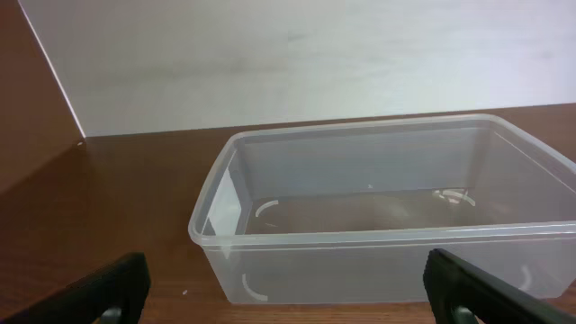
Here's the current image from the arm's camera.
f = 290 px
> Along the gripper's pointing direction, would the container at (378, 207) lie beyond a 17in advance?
no
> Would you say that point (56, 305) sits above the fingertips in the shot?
no
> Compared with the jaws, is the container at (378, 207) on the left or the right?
right
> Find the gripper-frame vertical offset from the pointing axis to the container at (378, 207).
down: 5.7in
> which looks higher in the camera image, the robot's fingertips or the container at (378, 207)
the container at (378, 207)
